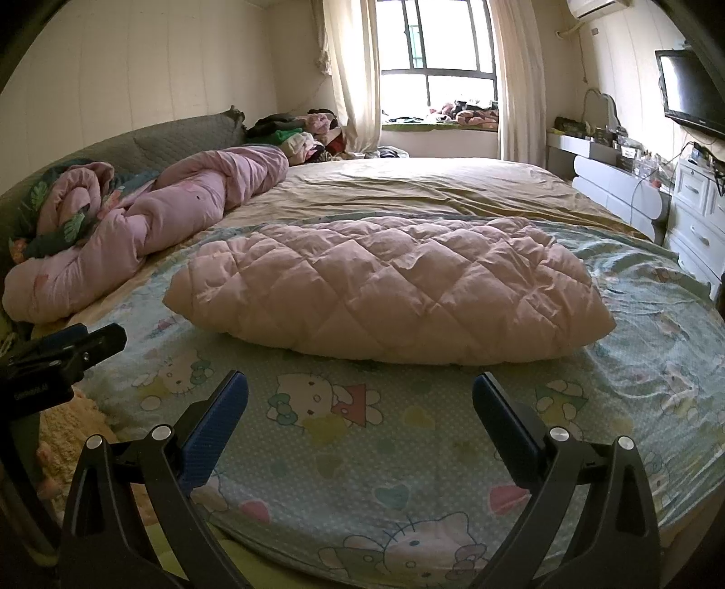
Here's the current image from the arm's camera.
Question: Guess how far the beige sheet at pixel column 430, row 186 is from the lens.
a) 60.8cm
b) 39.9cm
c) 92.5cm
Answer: c) 92.5cm

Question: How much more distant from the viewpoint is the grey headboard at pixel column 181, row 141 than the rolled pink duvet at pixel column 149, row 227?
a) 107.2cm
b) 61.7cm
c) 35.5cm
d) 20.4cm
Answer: b) 61.7cm

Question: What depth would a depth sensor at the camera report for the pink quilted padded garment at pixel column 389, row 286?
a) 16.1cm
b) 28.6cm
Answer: b) 28.6cm

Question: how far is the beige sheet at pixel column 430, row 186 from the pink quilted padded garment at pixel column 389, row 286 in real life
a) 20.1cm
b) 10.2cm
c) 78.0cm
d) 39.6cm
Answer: c) 78.0cm

